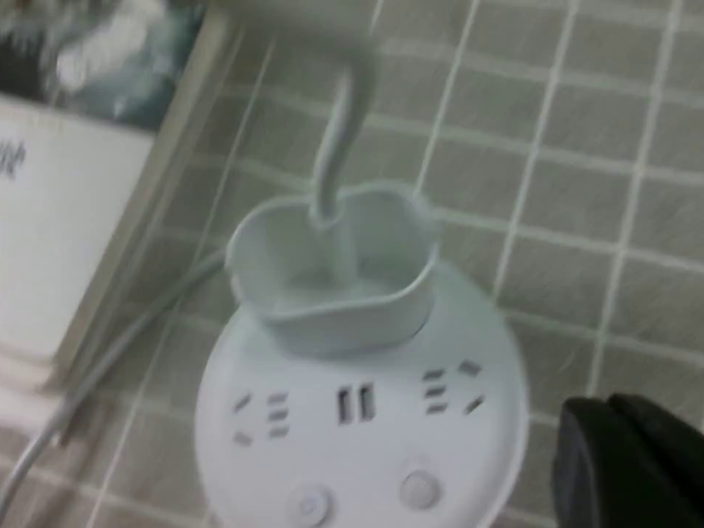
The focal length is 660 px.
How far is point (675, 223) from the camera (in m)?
0.30
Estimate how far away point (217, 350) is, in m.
0.28
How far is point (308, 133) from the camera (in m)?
0.34
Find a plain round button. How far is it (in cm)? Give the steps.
Pixel: (310, 501)
Opposite edges: (287, 506), (331, 506)
Size in the image = 331 - 287 = 44 px
Actual size ≈ 1.7 cm
Depth = focal length * actual size / size in the image = 660 * 1.7 / 44 = 25.5 cm
